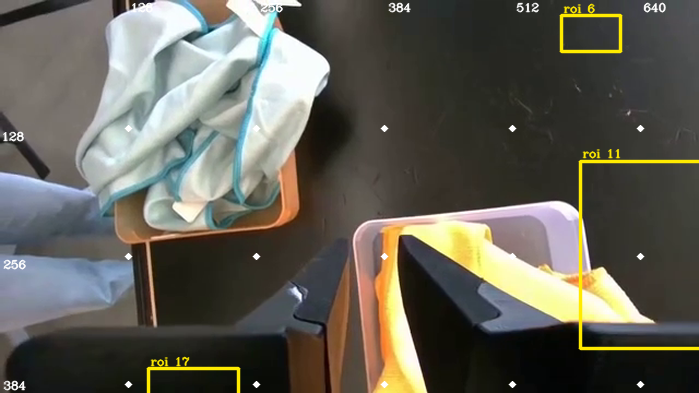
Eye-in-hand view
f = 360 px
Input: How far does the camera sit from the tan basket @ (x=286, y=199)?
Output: 34.5 centimeters.
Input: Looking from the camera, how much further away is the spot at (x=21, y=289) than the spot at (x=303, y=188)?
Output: Close to 31.4 centimeters.
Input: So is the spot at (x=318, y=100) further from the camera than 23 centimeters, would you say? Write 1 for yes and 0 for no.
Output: 1
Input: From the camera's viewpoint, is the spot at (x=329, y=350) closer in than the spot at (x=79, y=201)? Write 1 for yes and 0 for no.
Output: 1
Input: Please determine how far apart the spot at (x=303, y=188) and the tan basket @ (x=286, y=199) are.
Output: approx 5.8 centimeters
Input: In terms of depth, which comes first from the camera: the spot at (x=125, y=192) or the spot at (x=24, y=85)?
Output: The spot at (x=125, y=192) is closer to the camera.
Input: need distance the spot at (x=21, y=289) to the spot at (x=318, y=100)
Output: Around 76.2 centimeters.
